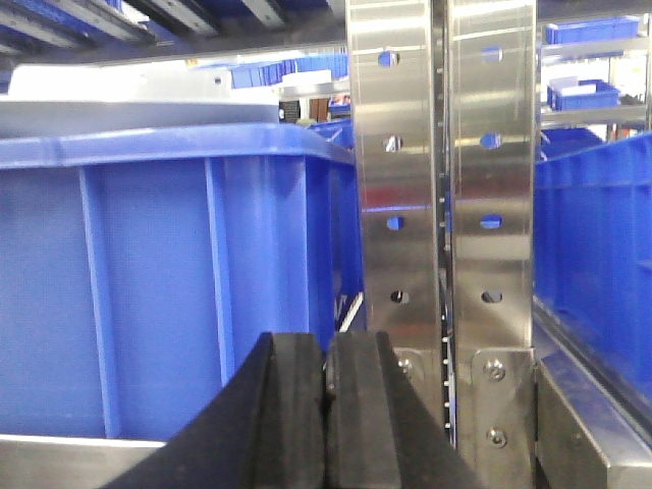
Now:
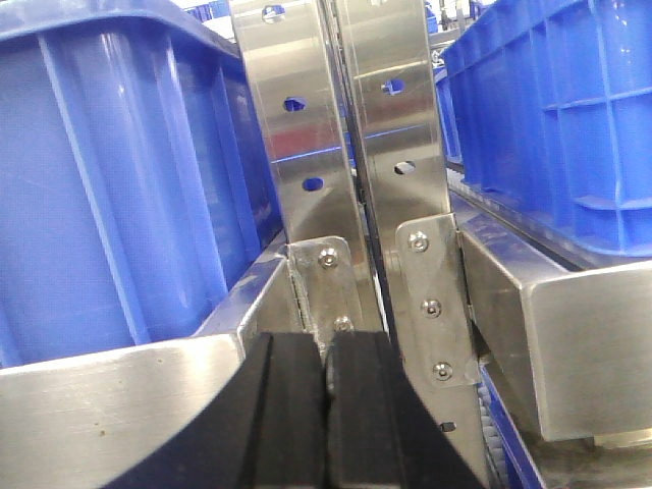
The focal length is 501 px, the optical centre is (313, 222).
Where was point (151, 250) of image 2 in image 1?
hidden
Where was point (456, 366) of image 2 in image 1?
out of view
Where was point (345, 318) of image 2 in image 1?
hidden
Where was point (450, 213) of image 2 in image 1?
[531, 348]
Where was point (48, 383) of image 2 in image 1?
hidden
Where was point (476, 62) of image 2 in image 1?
[565, 187]
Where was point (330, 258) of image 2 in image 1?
[405, 368]
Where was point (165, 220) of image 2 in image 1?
[273, 323]
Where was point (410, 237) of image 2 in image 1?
[486, 364]
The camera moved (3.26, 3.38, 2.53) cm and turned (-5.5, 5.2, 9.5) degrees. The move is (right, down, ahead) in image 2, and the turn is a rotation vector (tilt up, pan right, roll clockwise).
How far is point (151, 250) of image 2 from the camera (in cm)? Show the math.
Same point in image 1: hidden, so can't triangulate
Estimated depth ≈ 24.2 cm
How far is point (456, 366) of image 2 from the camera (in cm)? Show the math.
Same point in image 1: out of view, so can't triangulate
Estimated depth ≈ 35.4 cm
